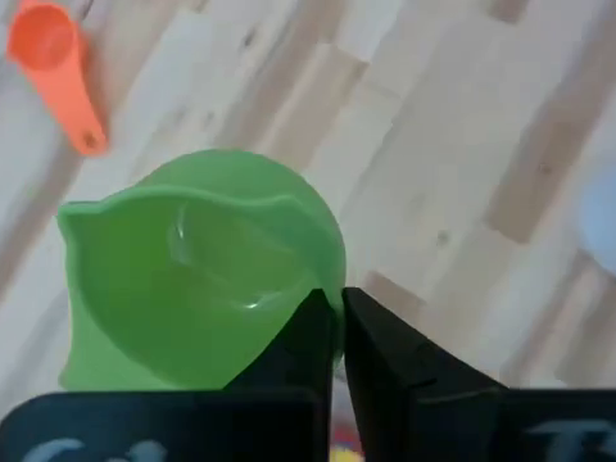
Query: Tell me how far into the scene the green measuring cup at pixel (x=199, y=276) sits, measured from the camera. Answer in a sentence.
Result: The depth of the green measuring cup at pixel (x=199, y=276) is 142 millimeters.
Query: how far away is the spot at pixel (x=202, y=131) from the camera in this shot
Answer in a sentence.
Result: Along the camera's viewing axis, the spot at pixel (x=202, y=131) is 354 millimeters out.
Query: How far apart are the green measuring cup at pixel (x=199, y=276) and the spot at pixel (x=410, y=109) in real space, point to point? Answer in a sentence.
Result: The real-world distance between the green measuring cup at pixel (x=199, y=276) and the spot at pixel (x=410, y=109) is approximately 255 millimeters.
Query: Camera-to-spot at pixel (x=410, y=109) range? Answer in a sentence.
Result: From the lens, the spot at pixel (x=410, y=109) is about 337 millimeters away.
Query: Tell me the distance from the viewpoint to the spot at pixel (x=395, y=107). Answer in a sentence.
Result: The range from the camera to the spot at pixel (x=395, y=107) is 339 millimeters.
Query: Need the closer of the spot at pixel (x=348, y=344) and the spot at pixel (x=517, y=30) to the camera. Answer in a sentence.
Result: Of the two, the spot at pixel (x=348, y=344) and the spot at pixel (x=517, y=30), the one nearest the camera is the spot at pixel (x=348, y=344).
